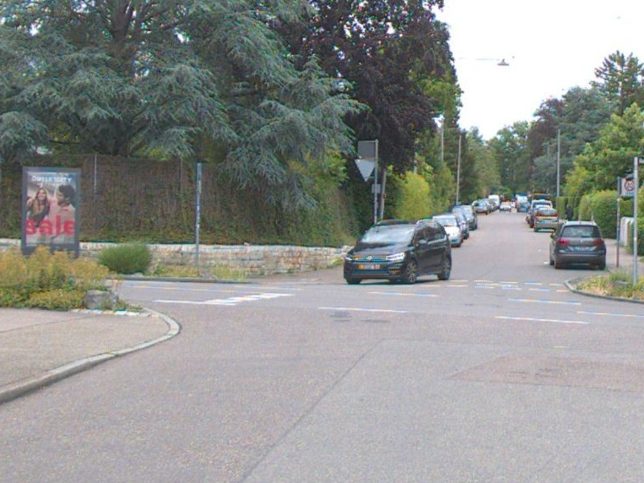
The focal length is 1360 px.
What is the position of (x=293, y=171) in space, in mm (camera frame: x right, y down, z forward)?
(-846, -2043, 42102)

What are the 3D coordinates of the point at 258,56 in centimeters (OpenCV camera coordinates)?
(-186, -522, 4069)

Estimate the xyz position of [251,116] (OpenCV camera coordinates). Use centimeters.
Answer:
(-211, -361, 4198)

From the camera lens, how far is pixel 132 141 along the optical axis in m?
40.5

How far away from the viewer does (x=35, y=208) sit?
115 feet

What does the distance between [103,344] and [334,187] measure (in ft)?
114

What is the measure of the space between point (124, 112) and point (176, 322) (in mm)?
21058

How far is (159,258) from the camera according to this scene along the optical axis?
38990 mm

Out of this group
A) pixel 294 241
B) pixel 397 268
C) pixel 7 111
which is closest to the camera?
pixel 397 268

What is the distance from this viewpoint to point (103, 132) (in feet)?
130

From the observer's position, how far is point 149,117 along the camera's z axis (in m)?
37.9

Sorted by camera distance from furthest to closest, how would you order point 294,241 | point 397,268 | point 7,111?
point 294,241 → point 7,111 → point 397,268

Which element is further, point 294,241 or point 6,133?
point 294,241

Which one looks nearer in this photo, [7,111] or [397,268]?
[397,268]

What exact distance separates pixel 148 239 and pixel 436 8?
2207 centimetres

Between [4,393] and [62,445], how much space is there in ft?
8.58

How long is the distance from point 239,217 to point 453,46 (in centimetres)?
2164

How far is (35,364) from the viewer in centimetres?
1380

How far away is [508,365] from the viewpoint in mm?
13683

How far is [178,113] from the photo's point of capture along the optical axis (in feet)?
125

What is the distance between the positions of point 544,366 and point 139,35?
30.5 meters

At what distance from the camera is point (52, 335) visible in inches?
670
